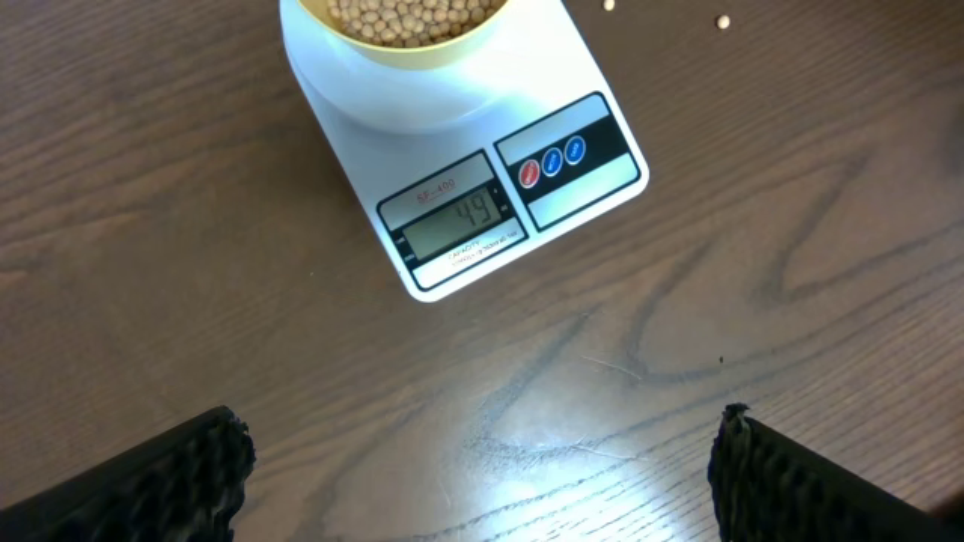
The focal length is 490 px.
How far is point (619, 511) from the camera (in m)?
0.277
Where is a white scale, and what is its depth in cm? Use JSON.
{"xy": [580, 91], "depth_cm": 27.1}
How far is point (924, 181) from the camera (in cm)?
29.1
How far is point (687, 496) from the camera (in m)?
0.278
